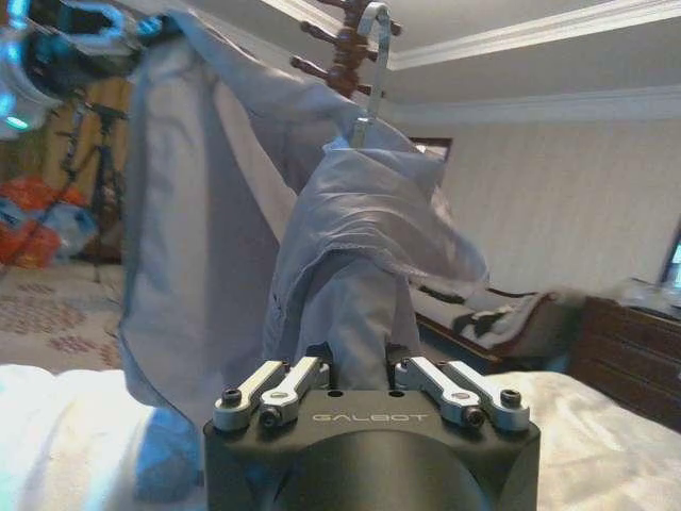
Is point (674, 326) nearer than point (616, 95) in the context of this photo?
Yes

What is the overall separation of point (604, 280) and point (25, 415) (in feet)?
12.09

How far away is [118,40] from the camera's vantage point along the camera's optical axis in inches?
14.61

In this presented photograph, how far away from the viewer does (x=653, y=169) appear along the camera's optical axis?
10.062ft

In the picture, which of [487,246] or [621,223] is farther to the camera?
[487,246]

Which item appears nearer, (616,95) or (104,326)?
(104,326)

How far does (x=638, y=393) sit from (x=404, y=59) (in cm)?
335.3

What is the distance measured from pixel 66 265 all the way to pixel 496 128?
4190 millimetres

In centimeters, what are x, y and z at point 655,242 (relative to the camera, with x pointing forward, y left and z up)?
(299.5, -232.9, 12.1)

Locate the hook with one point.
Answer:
(383, 37)

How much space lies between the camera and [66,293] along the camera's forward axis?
2788mm

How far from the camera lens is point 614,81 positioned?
10.288 feet

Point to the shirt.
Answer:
[350, 246]

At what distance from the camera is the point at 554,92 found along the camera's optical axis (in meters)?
3.65

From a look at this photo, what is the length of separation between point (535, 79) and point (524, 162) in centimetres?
76.2

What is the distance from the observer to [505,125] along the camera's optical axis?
13.732 ft

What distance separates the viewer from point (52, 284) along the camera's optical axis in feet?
9.43

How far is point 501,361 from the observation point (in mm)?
3090

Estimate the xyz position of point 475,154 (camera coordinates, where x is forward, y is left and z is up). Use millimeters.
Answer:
(4456, -1499, 1116)
